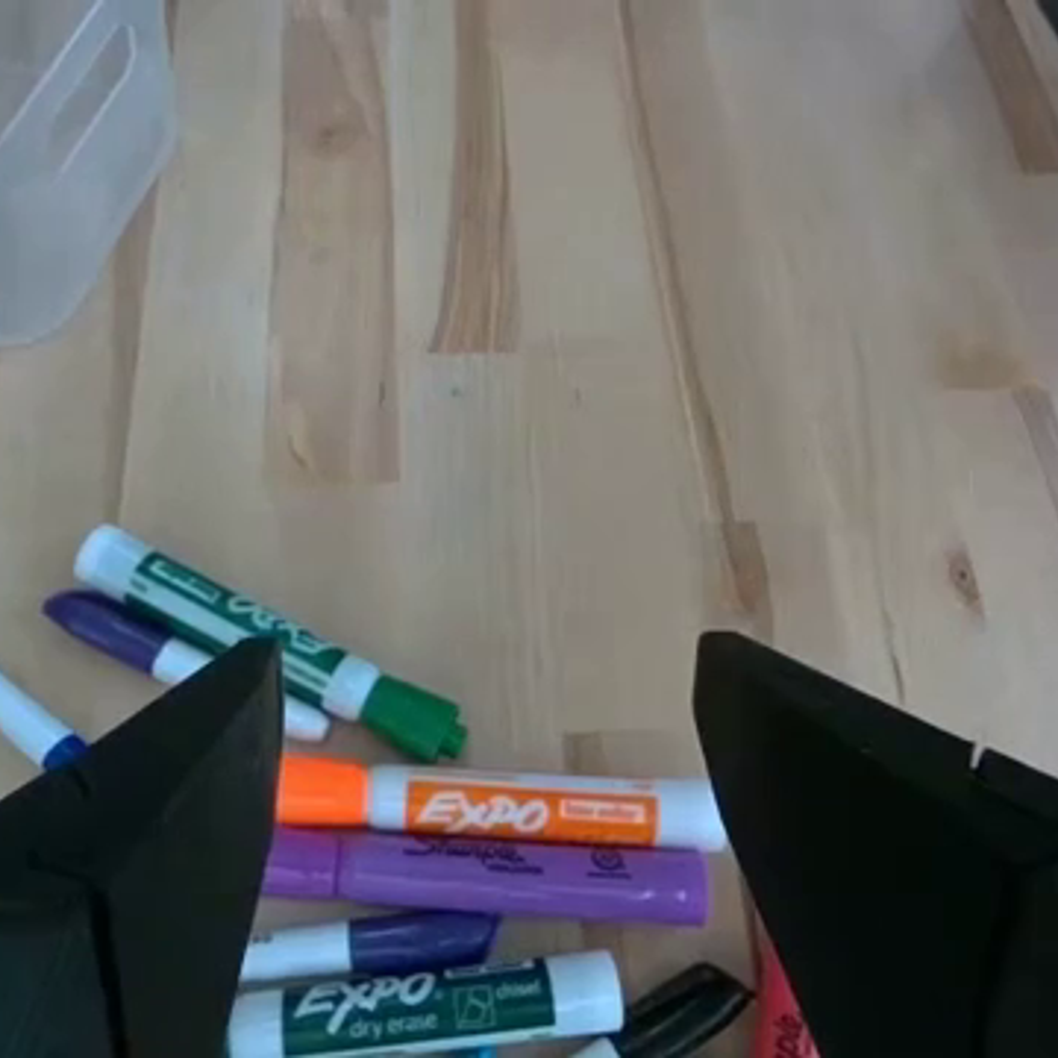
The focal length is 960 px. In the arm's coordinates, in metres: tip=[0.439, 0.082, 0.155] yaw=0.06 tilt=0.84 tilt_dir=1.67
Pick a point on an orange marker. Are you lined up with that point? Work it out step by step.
Orange marker: pixel (498, 806)
Going straight down, the gripper lands at: (486, 863)
Error right in the image ≈ 0.004 m
Error up in the image ≈ 0.013 m
Image right, in the arm's axes = (cos(yaw), sin(yaw)) = (cos(0.06), sin(0.06)) = (0.998, 0.060)
Image up, in the arm's axes = (-sin(yaw), cos(yaw)) = (-0.060, 0.998)
Move = error right × image right + error up × image up = 0.004 × (0.998, 0.060) + 0.013 × (-0.060, 0.998) = (0.003, 0.013) m
New position = tip + move = (0.439, 0.082) + (0.003, 0.013) = (0.442, 0.095) m
Length of the move = √(0.003² + 0.013²) = 0.013 m
Lined up (within 0.02 m)? 0.013 < 0.02, so yes
